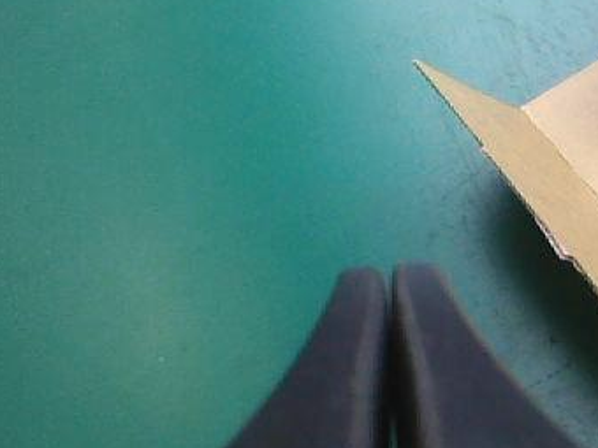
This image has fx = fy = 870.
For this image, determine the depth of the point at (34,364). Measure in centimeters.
Around 48.7 centimetres
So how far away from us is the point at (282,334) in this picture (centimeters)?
Around 45.0 centimetres
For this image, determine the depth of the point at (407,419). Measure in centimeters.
Around 9.2 centimetres
